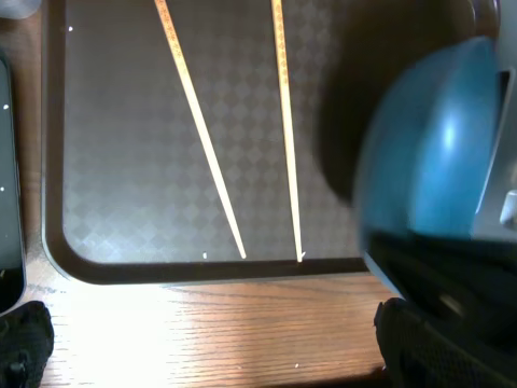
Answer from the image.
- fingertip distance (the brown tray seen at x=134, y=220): 0.203 m
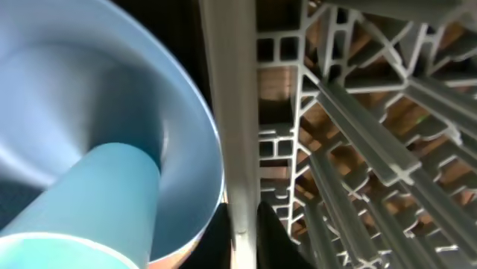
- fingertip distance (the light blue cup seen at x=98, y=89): 0.124 m
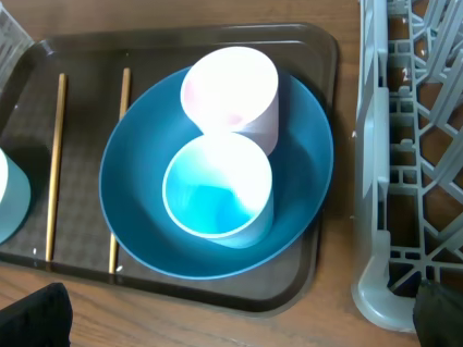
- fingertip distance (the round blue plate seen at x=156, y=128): 0.277 m
